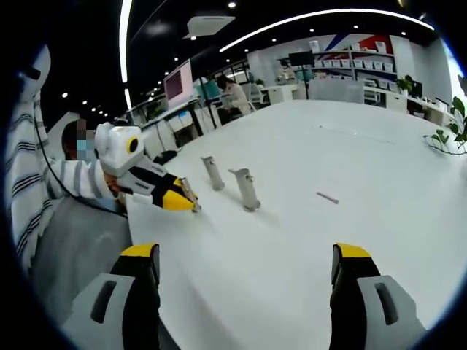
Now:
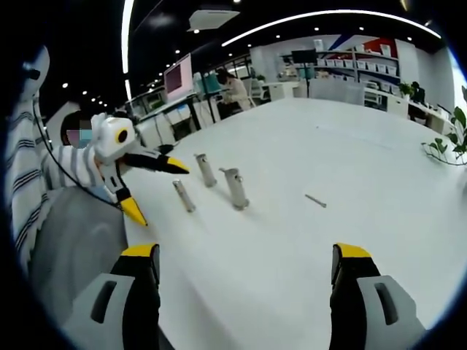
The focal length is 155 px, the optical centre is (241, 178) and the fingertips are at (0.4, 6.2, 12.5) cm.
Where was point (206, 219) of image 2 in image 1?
[215, 222]
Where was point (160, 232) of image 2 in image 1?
[166, 237]
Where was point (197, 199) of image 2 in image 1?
[205, 202]
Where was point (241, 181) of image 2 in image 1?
[252, 180]
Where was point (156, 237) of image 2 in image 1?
[160, 240]
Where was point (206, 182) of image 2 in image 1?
[213, 185]
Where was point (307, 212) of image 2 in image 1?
[317, 211]
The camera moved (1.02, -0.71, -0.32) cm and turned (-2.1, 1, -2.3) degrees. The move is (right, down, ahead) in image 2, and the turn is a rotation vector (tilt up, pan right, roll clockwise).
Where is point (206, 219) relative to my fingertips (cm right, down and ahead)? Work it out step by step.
In image 1: (215, 222)
Lens distortion: small
With the camera's turn undone = (215, 222) rotated by (2.1, -1, 2.3) degrees = (211, 215)
Parallax in x = 211 - 206 = 5 px, too small to triangulate
Estimated depth ≈ 23.3 cm
Right of the camera ≈ -5.4 cm
Down from the camera ≈ 6.5 cm
From the fingertips = (right, down, depth) - fingertips = (-5.4, 6.5, 23.3) - (0.4, 6.2, 12.5) = (-5.8, 0.3, 10.8) cm
If I closed now, would that point be between the fingertips? no
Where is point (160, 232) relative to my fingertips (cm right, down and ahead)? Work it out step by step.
In image 1: (166, 237)
Lens distortion: too large to triangulate
Estimated depth ≈ 22.5 cm
Right of the camera ≈ -13.7 cm
Down from the camera ≈ 9.3 cm
From the fingertips = (right, down, depth) - fingertips = (-13.7, 9.3, 22.5) - (0.4, 6.2, 12.5) = (-14.1, 3.1, 10.0) cm
If I closed now, would that point be between the fingertips? no
